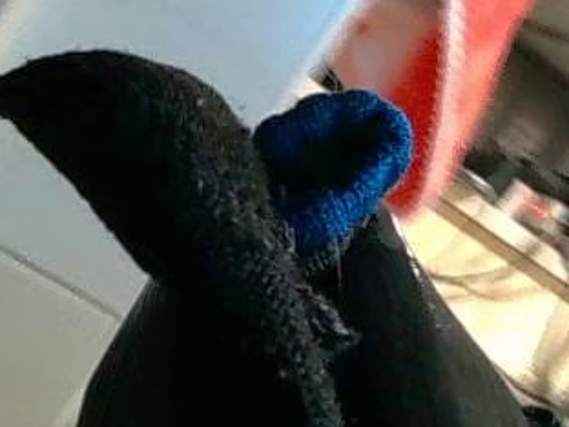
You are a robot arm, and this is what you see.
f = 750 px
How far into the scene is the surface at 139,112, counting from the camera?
5.8 cm
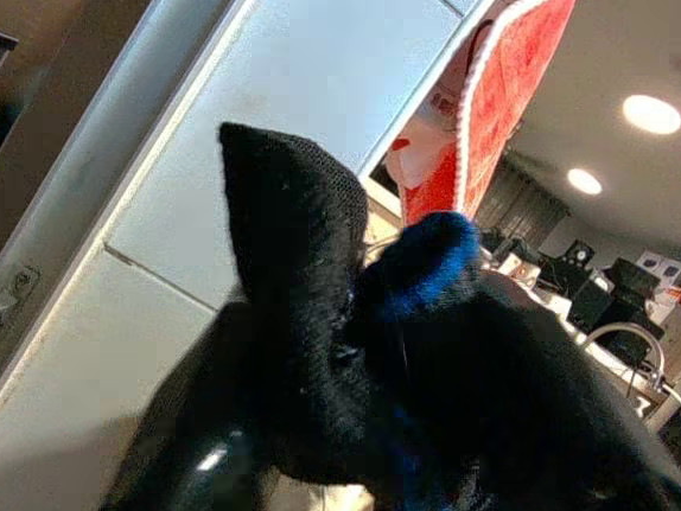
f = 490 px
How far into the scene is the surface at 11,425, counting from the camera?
37.2 cm
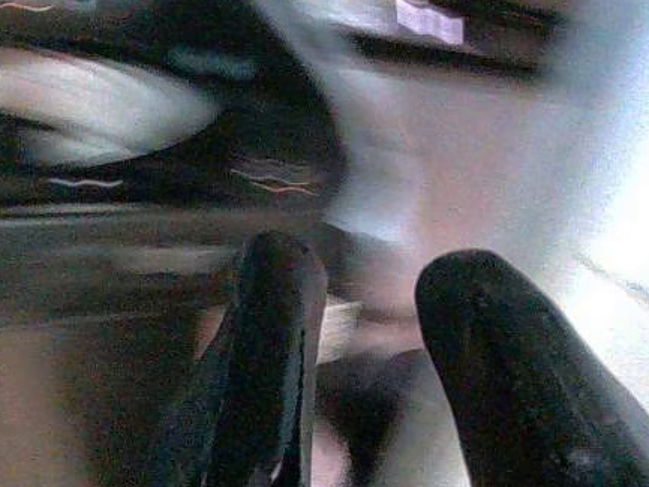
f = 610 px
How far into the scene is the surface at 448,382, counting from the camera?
8.7 cm
